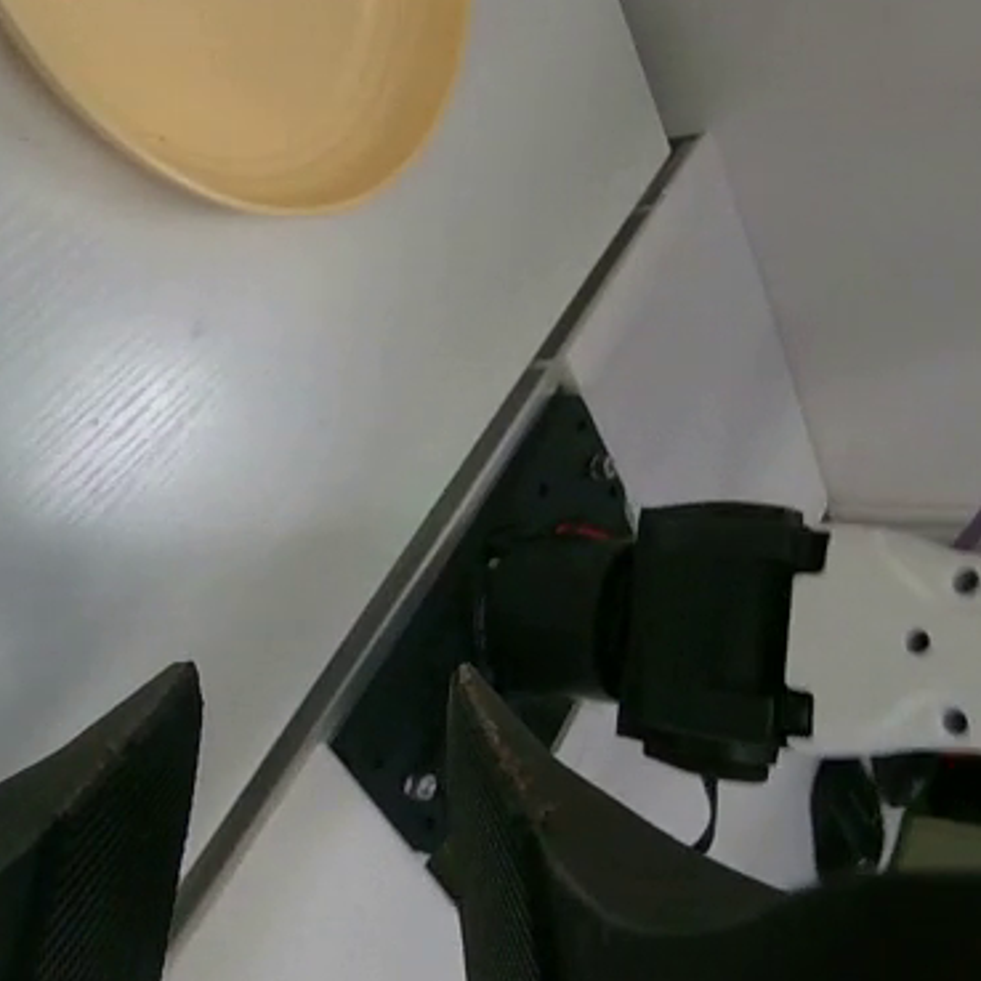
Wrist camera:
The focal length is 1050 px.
I need to know whether the plain tan plate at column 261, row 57 is less than 0.2 m from the hand's fingertips. Answer: no
